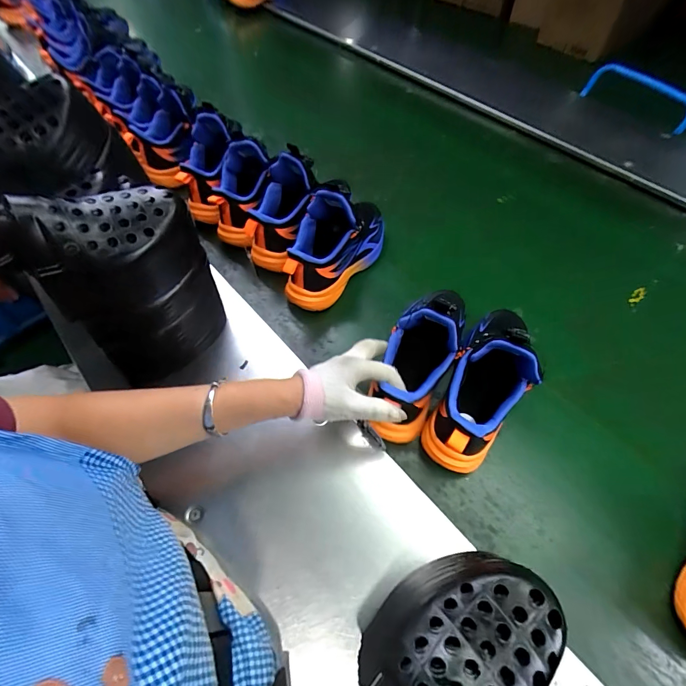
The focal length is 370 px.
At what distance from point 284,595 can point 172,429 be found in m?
0.20

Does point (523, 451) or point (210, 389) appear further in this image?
point (523, 451)

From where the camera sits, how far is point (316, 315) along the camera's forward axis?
588mm

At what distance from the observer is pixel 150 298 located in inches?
16.66

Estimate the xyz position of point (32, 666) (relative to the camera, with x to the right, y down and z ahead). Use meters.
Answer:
(-0.128, 0.133, 0.152)

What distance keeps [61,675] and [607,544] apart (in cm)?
49.1

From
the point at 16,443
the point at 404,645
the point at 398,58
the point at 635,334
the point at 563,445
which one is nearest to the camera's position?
the point at 16,443

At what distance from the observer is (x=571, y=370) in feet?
1.75

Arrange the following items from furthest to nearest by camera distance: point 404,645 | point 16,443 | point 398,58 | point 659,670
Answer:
point 398,58
point 659,670
point 404,645
point 16,443

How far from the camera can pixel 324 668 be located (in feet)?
1.10

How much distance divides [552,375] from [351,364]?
0.31 metres

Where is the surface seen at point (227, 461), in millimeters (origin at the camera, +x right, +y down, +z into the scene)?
(-137, 139, 435)

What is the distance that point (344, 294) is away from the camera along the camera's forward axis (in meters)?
0.60

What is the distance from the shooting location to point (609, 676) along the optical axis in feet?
1.14

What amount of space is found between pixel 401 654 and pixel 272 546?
18.1cm

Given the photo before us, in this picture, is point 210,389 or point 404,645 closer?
point 404,645

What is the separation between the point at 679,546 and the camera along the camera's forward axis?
0.41 meters

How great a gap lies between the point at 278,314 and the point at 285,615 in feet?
1.26

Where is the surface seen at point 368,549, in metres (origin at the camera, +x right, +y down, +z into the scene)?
(0.027, 0.220, 0.393)

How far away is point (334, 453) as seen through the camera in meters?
0.45

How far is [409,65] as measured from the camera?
40.57 inches

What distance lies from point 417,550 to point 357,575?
0.07 meters

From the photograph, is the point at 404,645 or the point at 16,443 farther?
the point at 404,645
